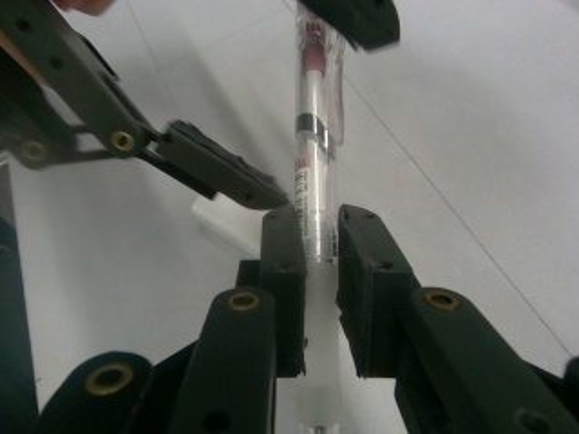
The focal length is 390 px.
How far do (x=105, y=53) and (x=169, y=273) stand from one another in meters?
0.170

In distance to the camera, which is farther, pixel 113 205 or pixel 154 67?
pixel 154 67

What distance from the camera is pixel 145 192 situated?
0.679ft

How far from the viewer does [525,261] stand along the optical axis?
158mm

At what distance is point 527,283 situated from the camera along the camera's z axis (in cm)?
15.5

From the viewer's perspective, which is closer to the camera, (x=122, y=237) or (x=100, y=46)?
(x=122, y=237)

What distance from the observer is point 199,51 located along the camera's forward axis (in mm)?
247

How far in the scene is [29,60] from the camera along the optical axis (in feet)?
0.313

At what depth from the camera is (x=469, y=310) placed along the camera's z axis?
0.222 ft

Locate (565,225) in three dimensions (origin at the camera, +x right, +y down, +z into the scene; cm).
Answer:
(11.3, 0.3, 16.1)

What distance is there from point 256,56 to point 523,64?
14.4 centimetres

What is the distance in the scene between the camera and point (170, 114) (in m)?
0.227

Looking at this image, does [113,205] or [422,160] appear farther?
[113,205]

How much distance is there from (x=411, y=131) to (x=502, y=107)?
0.044 metres

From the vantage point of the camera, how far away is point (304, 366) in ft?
0.280

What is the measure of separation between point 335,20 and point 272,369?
0.096m

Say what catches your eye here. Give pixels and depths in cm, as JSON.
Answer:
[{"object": "barcode label", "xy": [304, 190], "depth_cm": 9.1}]

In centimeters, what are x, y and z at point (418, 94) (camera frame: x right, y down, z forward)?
(6.6, -6.3, 20.2)
